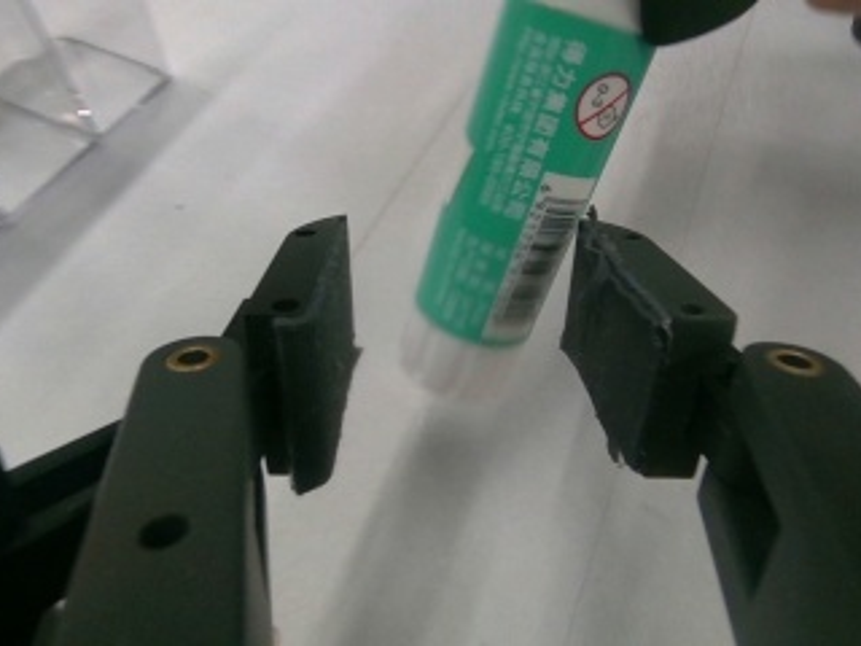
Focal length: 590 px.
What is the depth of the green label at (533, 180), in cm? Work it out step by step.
True span ~ 2.4 cm
Endpoints: (473, 158), (589, 202)
Span in pixels = sqrt((589 - 473)**2 + (202 - 158)**2) = 124 px
Depth = focal length * true span / span in pixels = 590 * 2.4 / 124 = 11.4 cm
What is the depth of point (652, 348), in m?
0.084
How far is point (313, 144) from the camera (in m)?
0.206
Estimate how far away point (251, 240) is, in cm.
18.2
